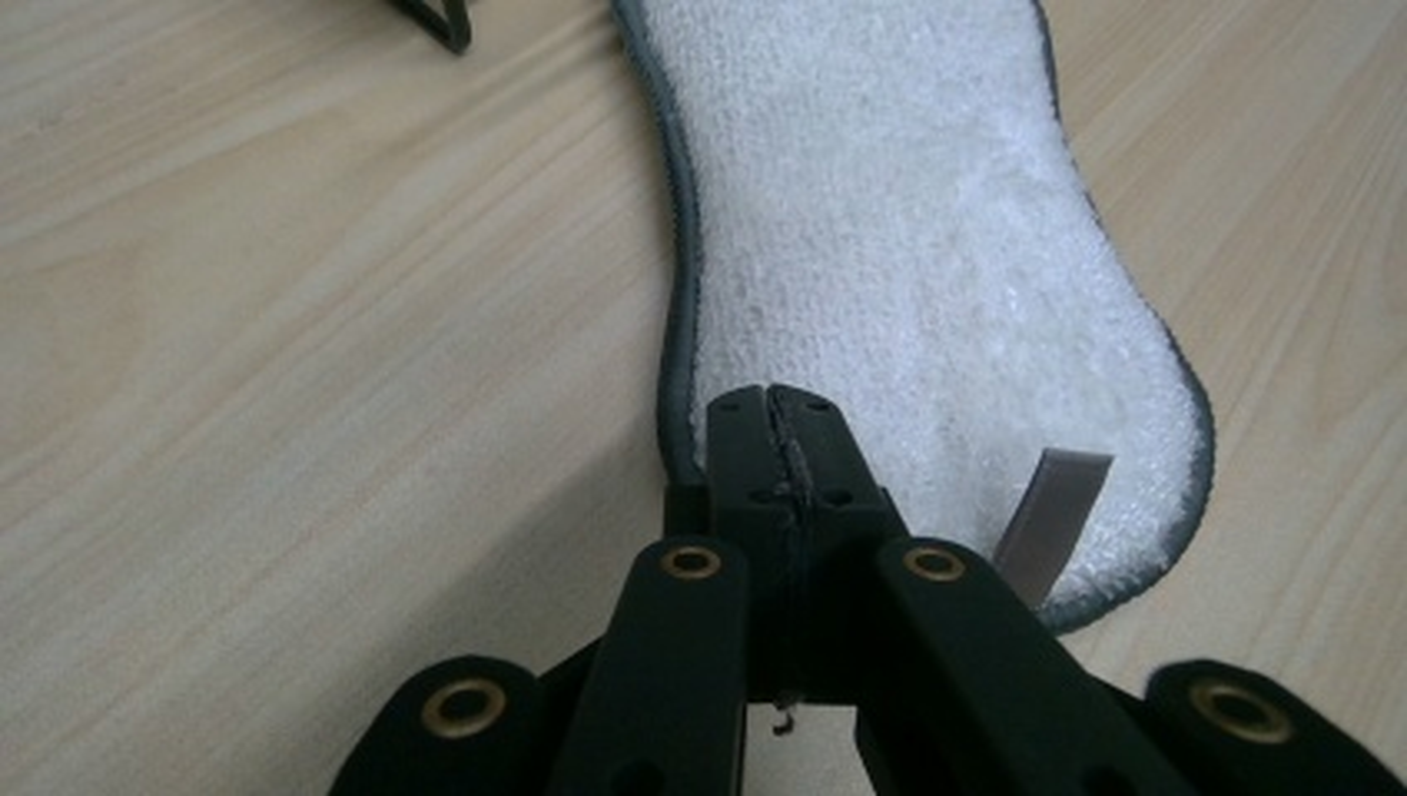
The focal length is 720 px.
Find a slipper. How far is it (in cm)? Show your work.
Location: (900, 280)
Edge pixels: (670, 332), (1132, 286)
Size in pixels = sqrt((1132 - 670)^2 + (332 - 286)^2) = 464 px
Physical size: about 9.3 cm
Distance from the camera = focal length * physical size / size in pixels = 720 * 9.3 / 464 = 14.4 cm
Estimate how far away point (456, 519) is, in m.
0.119
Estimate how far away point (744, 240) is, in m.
0.135
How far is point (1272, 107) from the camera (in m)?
0.185
